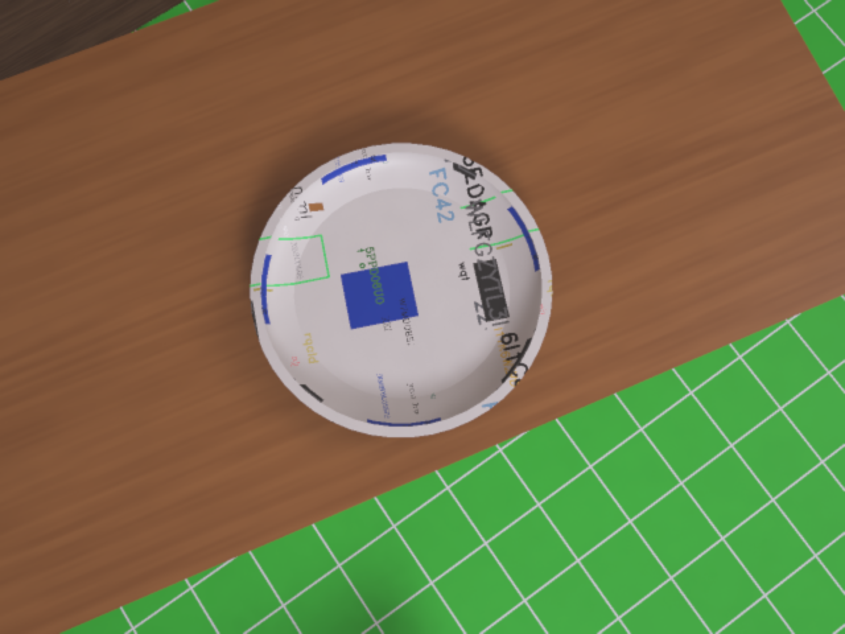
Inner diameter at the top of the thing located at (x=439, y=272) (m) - 0.135 metres
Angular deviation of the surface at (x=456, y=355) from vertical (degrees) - 90°
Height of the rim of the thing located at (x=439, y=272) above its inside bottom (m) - 0.011 metres
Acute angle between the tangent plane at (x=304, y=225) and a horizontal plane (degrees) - 25°
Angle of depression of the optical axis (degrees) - 79°
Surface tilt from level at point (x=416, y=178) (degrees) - 24°
